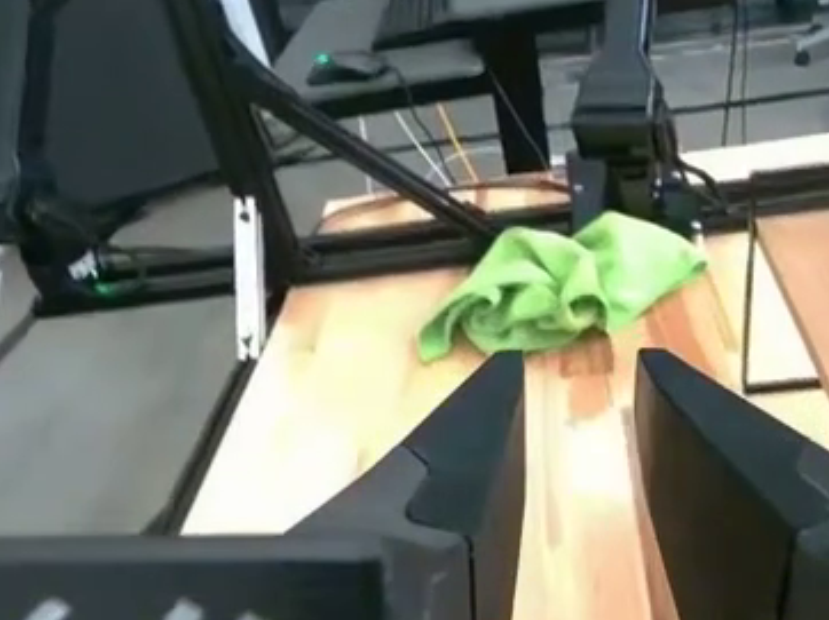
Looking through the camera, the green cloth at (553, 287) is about 67 centimeters away.
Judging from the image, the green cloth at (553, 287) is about 25 centimeters long.
